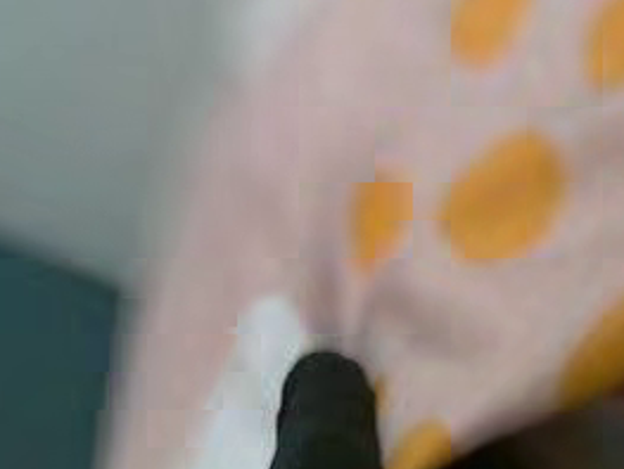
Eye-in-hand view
Which has the lower depth value, pixel [285, 342] or pixel [314, 446]?

Pixel [314, 446].

Is distance camera to pixel [342, 432] smaller than 7.8 inches?

Yep.

how far away is pixel [459, 392] from the camera in this shot
A rough figure will do.

3 inches.

Estimate the distance from the camera to pixel [475, 437]. A rough figure will do.

3 inches.

Range to pixel [525, 245]? A rough figure will do.

3 inches.

Find the distance between pixel [285, 342] and pixel [459, 392]. A rough figure will do.

2 inches.

Could you estimate how far pixel [516, 171] is from the camera? A rough figure will do.

3 inches.

